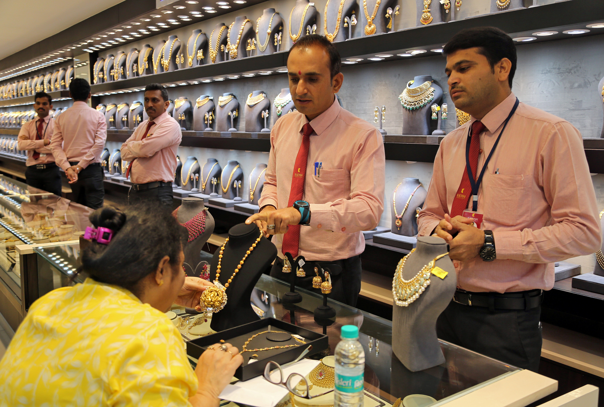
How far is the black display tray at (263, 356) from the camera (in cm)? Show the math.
Edges: (186, 350), (327, 337)
Real size: about 35.9 cm
Apparent size = sqrt((327 - 186)^2 + (350 - 337)^2) = 142 px
Focal length: about 480 px
Depth = focal length * real size / apparent size = 480 * 35.9 / 142 = 121.4 cm
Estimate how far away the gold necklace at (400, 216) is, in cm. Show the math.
Edges: (421, 183), (399, 229)
Real size: about 31.9 cm
Apparent size = sqrt((421 - 399)^2 + (229 - 183)^2) = 51 px
Depth = focal length * real size / apparent size = 480 * 31.9 / 51 = 300.2 cm
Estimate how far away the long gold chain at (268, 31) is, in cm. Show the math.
Edges: (272, 13), (263, 51)
Real size: about 33.2 cm
Apparent size = sqrt((272 - 263)^2 + (51 - 13)^2) = 39 px
Depth = focal length * real size / apparent size = 480 * 33.2 / 39 = 408.6 cm
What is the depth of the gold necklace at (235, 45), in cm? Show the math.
Edges: (243, 16), (233, 59)
Real size: about 40.3 cm
Apparent size = sqrt((243 - 233)^2 + (59 - 16)^2) = 44 px
Depth = focal length * real size / apparent size = 480 * 40.3 / 44 = 439.6 cm
